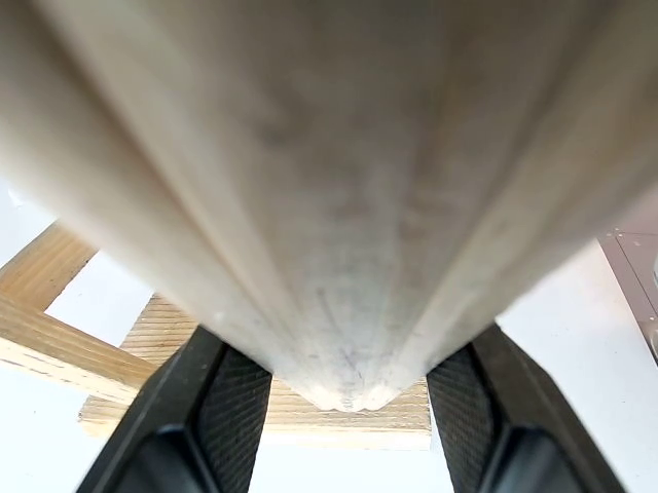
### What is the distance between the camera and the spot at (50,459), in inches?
The camera is 7.7 in from the spot at (50,459).

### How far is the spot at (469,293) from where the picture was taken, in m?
Roughly 0.057 m from the viewpoint.

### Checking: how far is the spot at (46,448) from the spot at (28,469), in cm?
roughly 1.4 cm

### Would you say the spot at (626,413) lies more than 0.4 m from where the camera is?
No

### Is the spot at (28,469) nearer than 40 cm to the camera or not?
Yes

